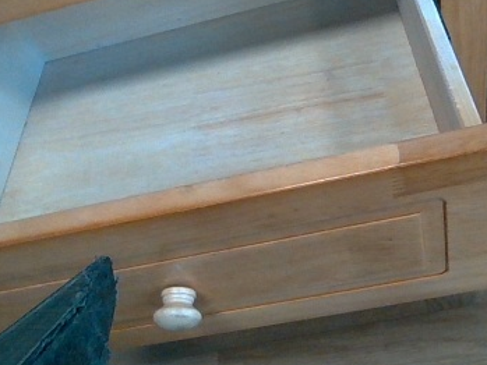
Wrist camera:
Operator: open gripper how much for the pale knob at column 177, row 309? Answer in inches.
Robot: approx. 0.8 inches
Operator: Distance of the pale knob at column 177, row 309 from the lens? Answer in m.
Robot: approx. 0.282 metres
